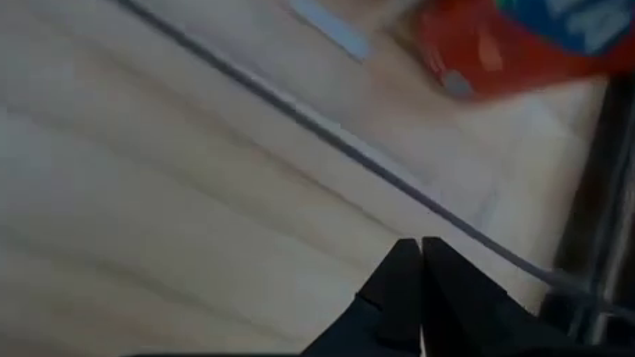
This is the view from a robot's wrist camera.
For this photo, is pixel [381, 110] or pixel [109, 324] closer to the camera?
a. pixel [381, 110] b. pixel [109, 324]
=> b
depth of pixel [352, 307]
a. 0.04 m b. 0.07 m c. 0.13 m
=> b
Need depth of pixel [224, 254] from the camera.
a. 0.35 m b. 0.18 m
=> b
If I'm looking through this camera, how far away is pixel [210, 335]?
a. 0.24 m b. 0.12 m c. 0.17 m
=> c
